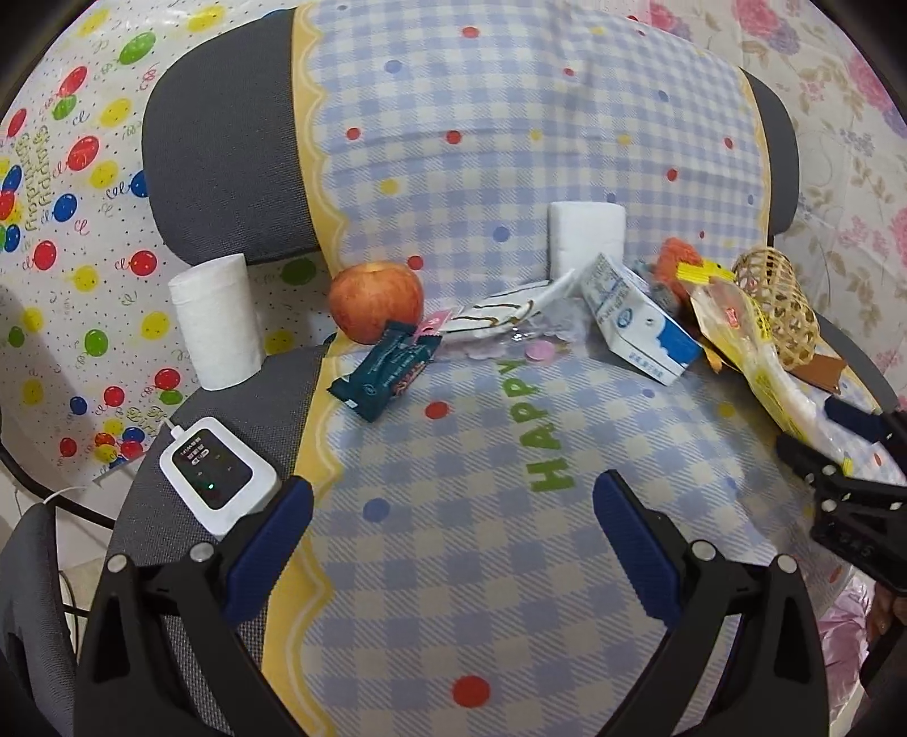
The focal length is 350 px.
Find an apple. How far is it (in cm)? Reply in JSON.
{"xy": [367, 295], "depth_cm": 26.1}
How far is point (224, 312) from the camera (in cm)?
23.3
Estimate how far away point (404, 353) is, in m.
0.240
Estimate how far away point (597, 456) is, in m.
0.178
